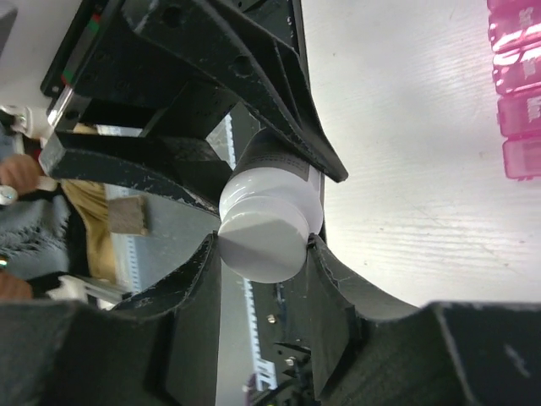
[INFO] the white bottle @ x=271, y=206 z distance from camera: 131 mm
[INFO] the white bottle @ x=271, y=206 measured width: 46 mm
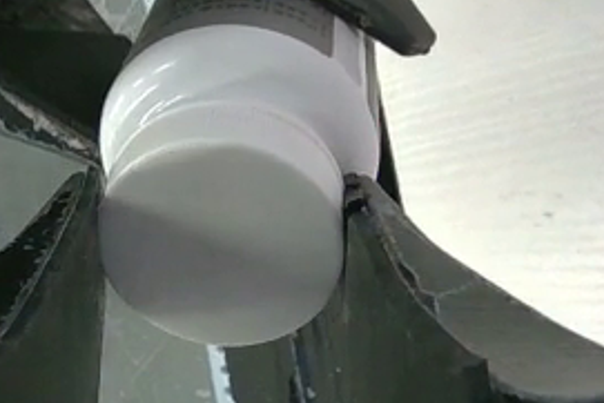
[INFO] the white bottle @ x=241, y=107 z distance from camera: 132 mm
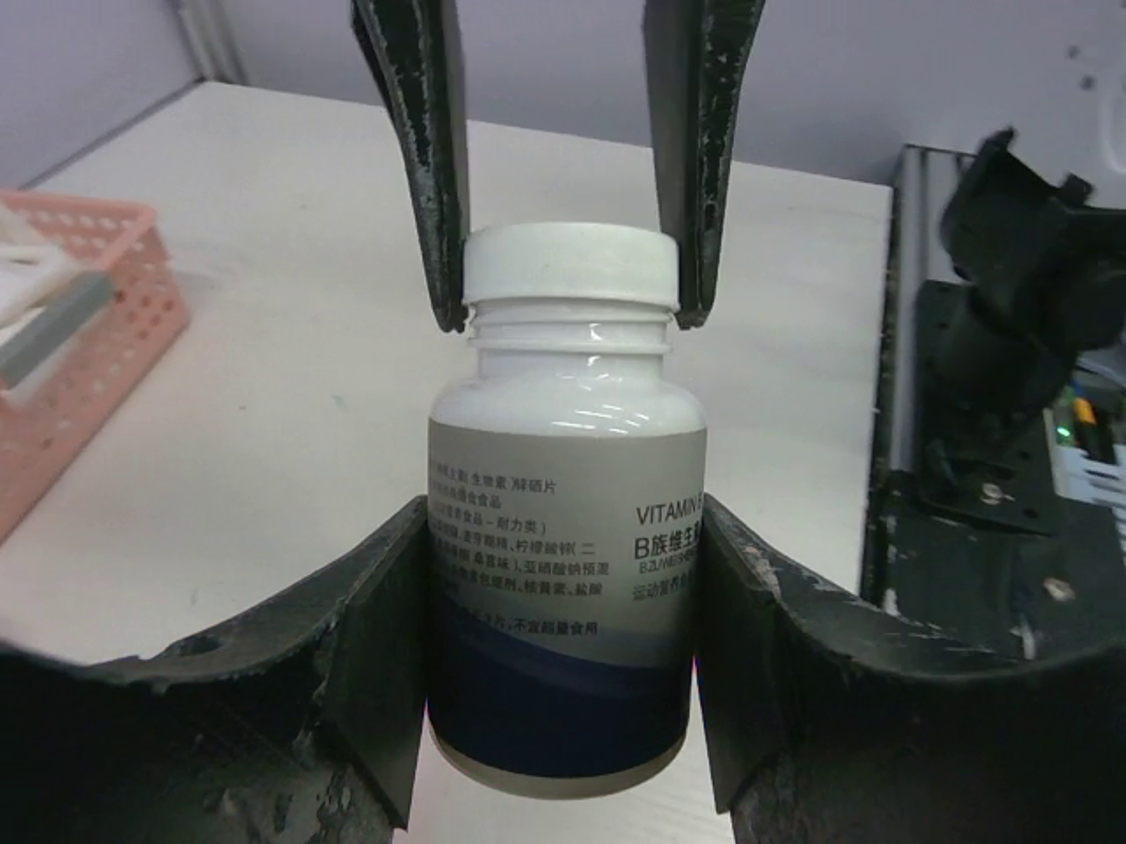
[INFO] the bottle z distance from camera: 102 mm
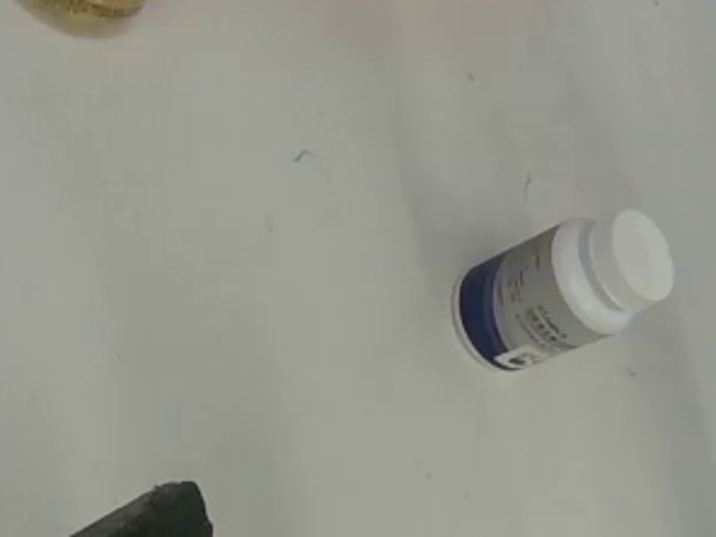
[INFO] the white pill bottle z distance from camera: 367 mm
